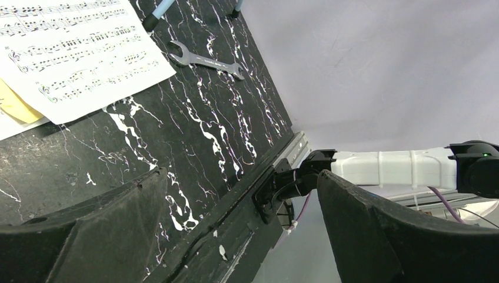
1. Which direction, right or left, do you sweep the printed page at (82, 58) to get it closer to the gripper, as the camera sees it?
right
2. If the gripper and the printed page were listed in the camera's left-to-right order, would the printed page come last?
no
